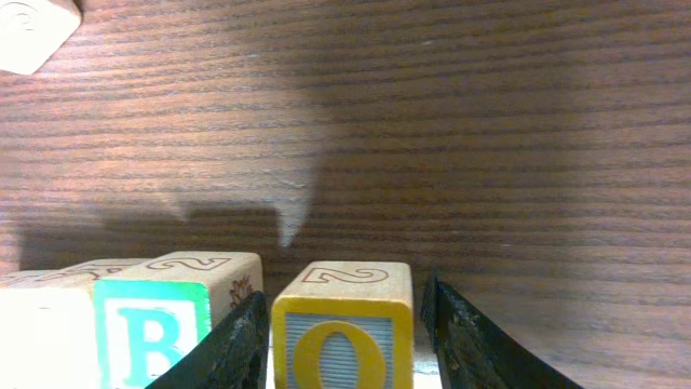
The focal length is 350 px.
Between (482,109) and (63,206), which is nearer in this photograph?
(482,109)

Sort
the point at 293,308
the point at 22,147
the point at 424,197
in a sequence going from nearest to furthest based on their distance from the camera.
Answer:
the point at 293,308 → the point at 424,197 → the point at 22,147

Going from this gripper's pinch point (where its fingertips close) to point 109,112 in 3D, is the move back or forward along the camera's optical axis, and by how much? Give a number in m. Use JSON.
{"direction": "forward", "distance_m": 0.017}

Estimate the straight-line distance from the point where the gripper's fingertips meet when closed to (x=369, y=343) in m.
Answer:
0.021

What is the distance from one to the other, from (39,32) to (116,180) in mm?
49

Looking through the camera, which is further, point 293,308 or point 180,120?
point 180,120

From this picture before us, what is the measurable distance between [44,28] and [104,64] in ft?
0.057

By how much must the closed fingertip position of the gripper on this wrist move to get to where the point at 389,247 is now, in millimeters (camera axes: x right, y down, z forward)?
(14, -19, 5)

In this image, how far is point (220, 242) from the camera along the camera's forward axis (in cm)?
10.8

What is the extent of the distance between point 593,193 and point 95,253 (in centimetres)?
15.1

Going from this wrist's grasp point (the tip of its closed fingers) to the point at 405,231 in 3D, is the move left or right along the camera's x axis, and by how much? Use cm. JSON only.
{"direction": "right", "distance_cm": 1.8}

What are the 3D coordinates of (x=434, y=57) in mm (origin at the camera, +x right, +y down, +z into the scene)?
(25, -36, 94)

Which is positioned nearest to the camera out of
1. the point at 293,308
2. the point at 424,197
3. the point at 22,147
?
the point at 293,308

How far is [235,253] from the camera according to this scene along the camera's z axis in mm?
104

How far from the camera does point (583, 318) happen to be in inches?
3.62

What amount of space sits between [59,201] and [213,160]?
0.058 meters

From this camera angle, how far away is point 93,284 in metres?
0.085

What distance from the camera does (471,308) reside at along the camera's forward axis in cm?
7.9

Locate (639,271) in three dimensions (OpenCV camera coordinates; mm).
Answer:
(76, 20, 89)

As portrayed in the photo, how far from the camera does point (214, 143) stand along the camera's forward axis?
4.19 inches

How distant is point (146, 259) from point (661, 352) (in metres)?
0.148

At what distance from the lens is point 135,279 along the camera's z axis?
8.0cm

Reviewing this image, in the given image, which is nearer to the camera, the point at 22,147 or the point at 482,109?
the point at 482,109

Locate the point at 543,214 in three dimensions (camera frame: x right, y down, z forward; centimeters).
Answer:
(5.3, 0.6, 9.2)

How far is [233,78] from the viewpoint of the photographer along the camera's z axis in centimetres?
10.4

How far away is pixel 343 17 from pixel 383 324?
3.19 inches

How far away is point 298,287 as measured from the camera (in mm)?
82
